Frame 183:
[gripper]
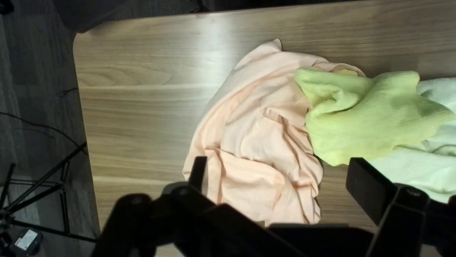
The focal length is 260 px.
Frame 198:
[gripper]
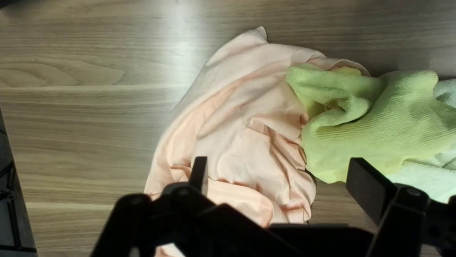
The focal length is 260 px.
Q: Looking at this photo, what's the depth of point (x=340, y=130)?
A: about 23.9 centimetres
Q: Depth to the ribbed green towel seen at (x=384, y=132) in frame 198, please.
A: about 23.5 centimetres
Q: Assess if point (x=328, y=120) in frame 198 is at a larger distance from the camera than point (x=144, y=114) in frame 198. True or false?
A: false
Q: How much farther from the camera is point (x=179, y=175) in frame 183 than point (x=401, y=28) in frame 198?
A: 18.2 centimetres
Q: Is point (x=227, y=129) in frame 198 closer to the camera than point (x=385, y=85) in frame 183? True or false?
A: true
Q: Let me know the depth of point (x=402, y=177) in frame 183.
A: about 35.9 centimetres
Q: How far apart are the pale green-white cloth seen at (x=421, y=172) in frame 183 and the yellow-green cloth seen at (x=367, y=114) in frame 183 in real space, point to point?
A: about 13.1 centimetres
